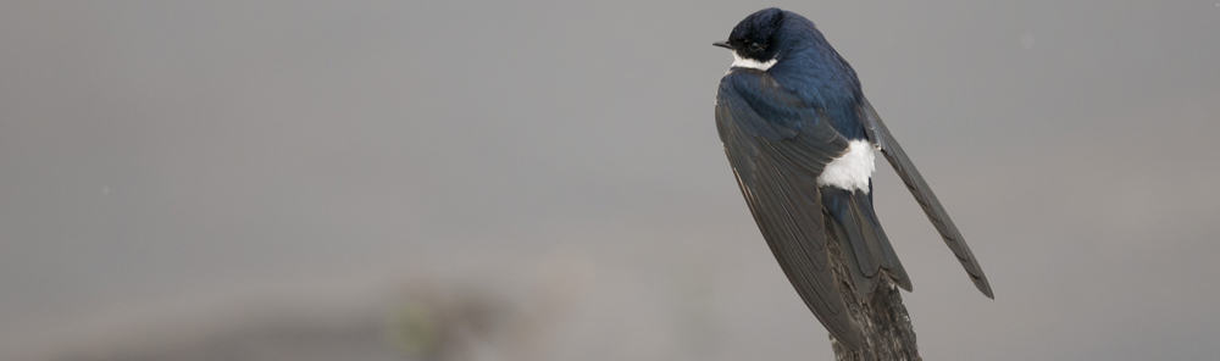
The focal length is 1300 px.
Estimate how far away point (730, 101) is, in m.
0.48
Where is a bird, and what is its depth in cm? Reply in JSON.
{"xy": [815, 164], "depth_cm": 45.5}
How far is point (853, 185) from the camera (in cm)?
45.2
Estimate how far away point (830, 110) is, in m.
0.47
